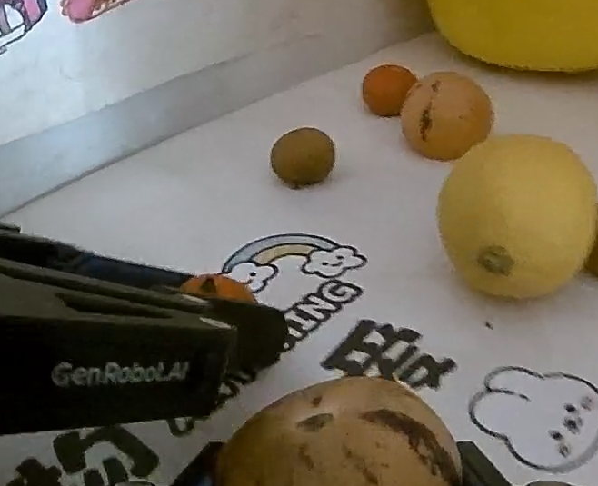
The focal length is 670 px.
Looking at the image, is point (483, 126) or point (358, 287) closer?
point (358, 287)

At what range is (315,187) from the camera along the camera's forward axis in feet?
1.004

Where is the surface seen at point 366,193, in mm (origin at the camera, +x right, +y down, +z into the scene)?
(30, -22, 299)

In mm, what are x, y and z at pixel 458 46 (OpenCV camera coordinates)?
(106, -134, 438)

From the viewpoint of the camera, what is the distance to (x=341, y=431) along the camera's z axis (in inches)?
4.39

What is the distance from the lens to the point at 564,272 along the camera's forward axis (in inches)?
8.11

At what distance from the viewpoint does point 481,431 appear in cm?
17.8

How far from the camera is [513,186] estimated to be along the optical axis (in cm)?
20.5

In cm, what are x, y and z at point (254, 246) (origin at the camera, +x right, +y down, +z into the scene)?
(-1.8, 0.1, 26.8)

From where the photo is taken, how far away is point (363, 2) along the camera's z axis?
0.459m

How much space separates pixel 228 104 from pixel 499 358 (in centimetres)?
24.7

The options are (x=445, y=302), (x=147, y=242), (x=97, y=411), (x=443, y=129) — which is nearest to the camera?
(x=97, y=411)

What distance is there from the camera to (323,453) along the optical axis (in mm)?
108

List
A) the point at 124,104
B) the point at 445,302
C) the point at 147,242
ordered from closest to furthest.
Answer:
1. the point at 445,302
2. the point at 147,242
3. the point at 124,104

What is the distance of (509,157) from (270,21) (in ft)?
0.758

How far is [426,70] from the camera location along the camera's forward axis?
440mm

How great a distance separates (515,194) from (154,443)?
13.1 centimetres

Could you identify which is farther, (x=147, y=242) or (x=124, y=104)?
(x=124, y=104)

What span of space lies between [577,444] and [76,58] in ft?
0.855

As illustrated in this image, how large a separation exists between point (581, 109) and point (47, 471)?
0.340 meters

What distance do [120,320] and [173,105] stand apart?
27.4cm

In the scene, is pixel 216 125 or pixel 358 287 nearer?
pixel 358 287

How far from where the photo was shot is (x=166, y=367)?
115 mm
